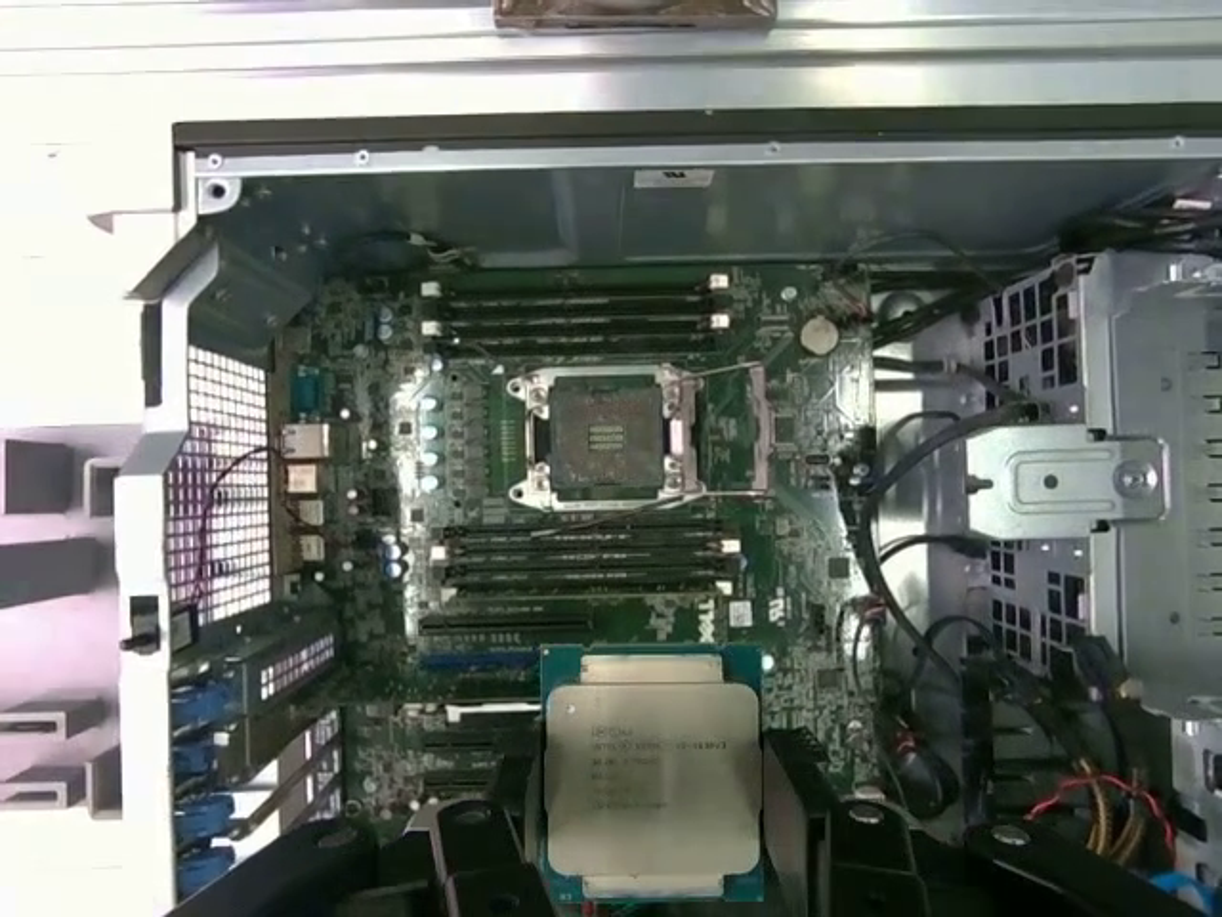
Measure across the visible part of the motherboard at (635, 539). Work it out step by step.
Physical size ≈ 28.5 cm
Edges: (296, 556), (844, 530)
Size in pixels = √((844 - 296)² + (556 - 530)²) = 549 px
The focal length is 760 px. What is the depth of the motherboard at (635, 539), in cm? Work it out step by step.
Depth = focal length × physical size / size in pixels = 760 × 28.5 / 549 = 39.5 cm
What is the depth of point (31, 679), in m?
0.409
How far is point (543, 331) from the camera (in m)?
0.400
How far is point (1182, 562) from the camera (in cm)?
32.1
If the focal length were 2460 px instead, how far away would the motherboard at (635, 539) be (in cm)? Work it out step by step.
Depth = focal length × physical size / size in pixels = 2460 × 28.5 / 549 = 127.7 cm
